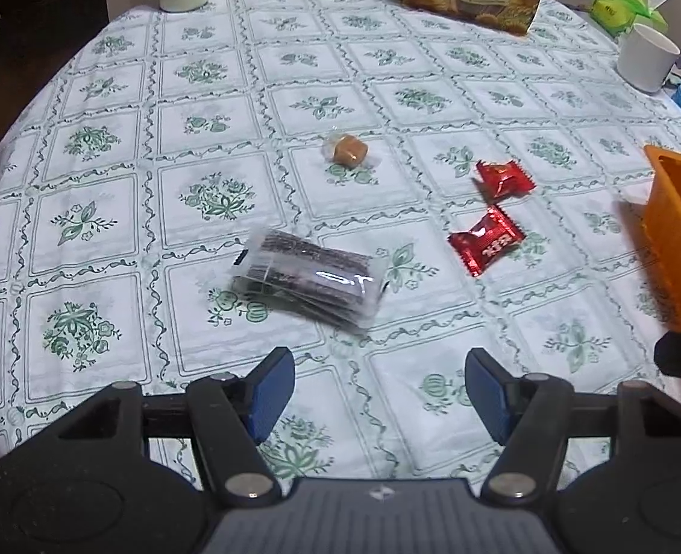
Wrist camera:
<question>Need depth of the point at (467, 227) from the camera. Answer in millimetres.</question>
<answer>about 316 millimetres</answer>
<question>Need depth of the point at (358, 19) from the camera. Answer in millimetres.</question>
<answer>about 493 millimetres</answer>
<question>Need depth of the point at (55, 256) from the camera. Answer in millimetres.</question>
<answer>about 263 millimetres</answer>
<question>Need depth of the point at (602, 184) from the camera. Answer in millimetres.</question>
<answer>about 368 millimetres</answer>
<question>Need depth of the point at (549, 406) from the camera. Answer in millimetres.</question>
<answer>about 83 millimetres</answer>
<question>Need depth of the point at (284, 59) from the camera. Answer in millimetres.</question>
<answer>about 417 millimetres</answer>
